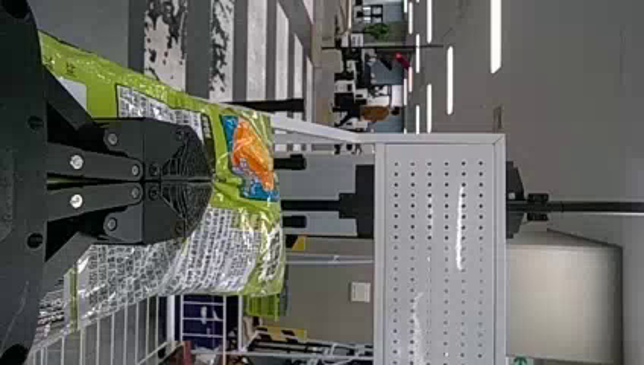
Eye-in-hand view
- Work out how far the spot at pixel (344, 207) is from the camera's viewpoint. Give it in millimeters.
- 1422mm
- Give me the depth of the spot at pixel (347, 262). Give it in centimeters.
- 212.5cm
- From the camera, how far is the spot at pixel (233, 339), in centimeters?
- 193.8cm
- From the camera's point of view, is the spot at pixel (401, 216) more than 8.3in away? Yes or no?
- yes
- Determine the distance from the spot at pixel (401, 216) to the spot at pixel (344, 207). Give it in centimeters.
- 93.6cm
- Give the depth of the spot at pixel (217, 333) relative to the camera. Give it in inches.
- 73.7in
